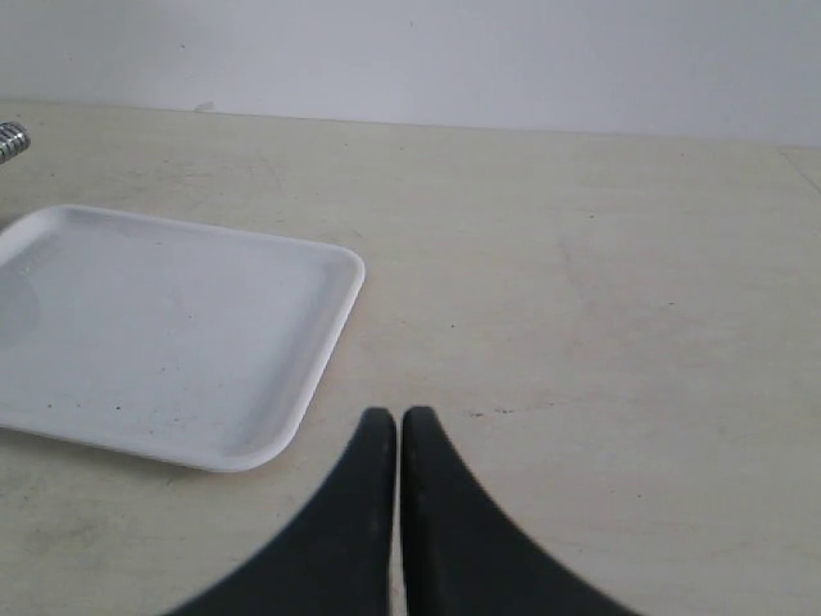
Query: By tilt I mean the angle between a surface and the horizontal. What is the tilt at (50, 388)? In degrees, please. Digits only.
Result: 0
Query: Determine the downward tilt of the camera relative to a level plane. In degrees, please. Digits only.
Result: 39
